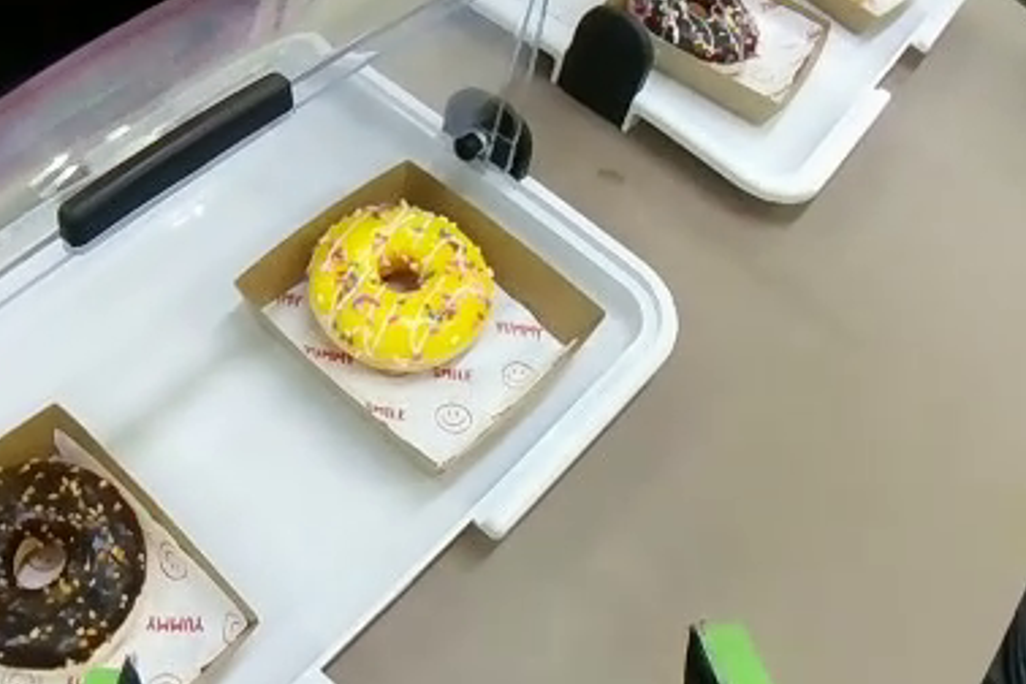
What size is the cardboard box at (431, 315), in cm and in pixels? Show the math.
True span ≈ 14.4 cm
Opposite edges: (321, 212), (525, 403)
Apparent span = √((525 - 321)² + (403 - 212)²) = 279 px
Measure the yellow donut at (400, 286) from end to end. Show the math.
True span ≈ 9.2 cm
Opposite edges: (335, 223), (464, 351)
Apparent span = √((464 - 335)² + (351 - 223)²) = 182 px
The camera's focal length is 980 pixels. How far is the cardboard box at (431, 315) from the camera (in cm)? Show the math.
Distance = focal length × true span / apparent span = 980 × 14.4 / 279 = 50.6 cm
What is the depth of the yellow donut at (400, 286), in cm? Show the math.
Distance = focal length × true span / apparent span = 980 × 9.2 / 182 = 49.5 cm
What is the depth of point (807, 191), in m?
0.572
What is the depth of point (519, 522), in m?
0.468
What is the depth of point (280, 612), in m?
0.425
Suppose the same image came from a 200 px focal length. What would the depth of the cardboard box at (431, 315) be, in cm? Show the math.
Distance = focal length × true span / apparent span = 200 × 14.4 / 279 = 10.3 cm
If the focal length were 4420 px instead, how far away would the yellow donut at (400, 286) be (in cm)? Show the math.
Distance = focal length × true span / apparent span = 4420 × 9.2 / 182 = 223.4 cm
